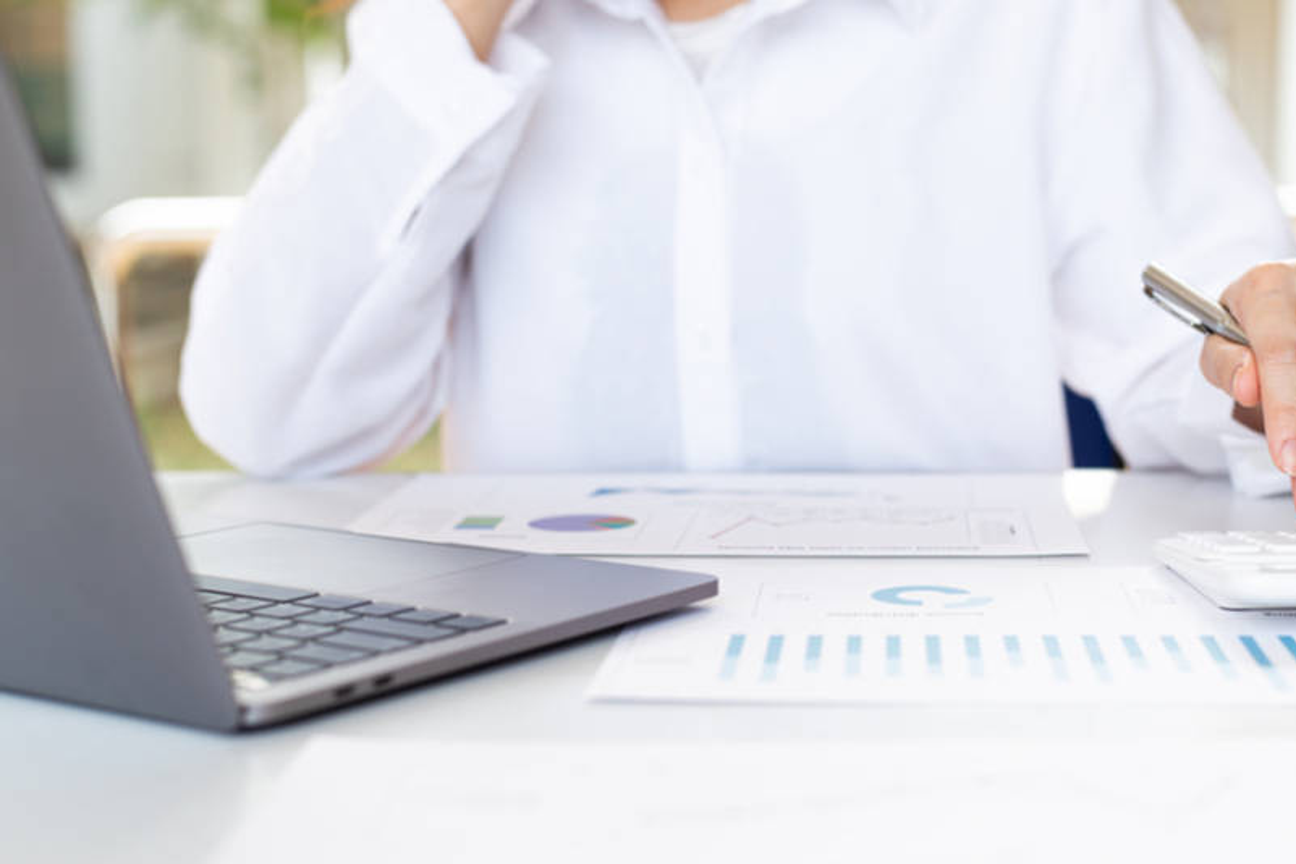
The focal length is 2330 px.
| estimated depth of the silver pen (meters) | 0.97 |
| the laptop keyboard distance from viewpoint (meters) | 0.76 |
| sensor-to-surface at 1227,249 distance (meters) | 1.25 |
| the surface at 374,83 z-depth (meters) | 1.26 |
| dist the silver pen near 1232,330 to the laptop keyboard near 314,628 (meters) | 0.42 |
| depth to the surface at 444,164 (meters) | 1.22 |
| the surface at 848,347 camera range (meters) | 1.32 |
